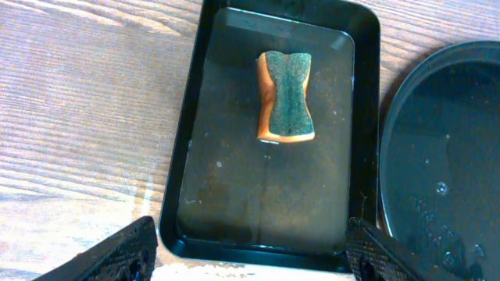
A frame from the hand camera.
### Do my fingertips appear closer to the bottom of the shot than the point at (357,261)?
no

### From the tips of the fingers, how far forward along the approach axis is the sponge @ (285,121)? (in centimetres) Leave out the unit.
15.7

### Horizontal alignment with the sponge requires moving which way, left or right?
right

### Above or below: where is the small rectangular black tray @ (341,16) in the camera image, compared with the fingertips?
above

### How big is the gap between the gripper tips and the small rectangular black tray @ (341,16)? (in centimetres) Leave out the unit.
27.7

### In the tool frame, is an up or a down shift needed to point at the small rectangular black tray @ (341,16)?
up

